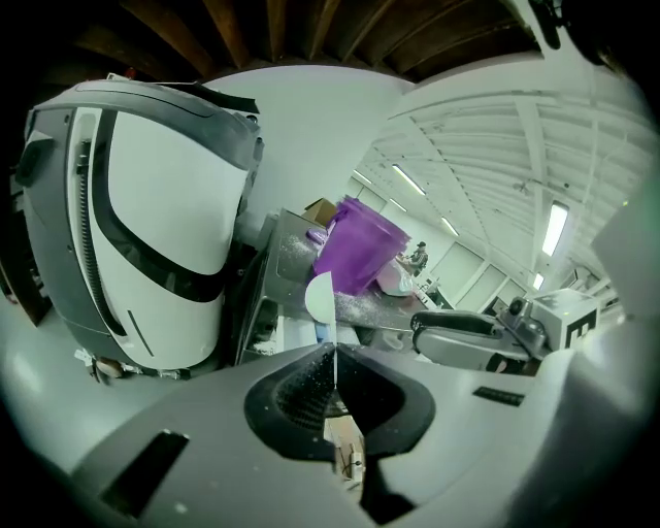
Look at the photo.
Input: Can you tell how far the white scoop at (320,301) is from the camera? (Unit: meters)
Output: 0.133 m
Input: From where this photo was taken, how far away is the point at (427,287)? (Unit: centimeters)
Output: 500.0 cm
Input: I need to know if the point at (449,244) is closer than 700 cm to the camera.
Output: yep
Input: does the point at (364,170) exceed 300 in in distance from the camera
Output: nope
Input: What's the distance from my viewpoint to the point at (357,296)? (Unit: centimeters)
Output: 33.6 cm
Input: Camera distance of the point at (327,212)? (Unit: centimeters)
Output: 115.9 cm
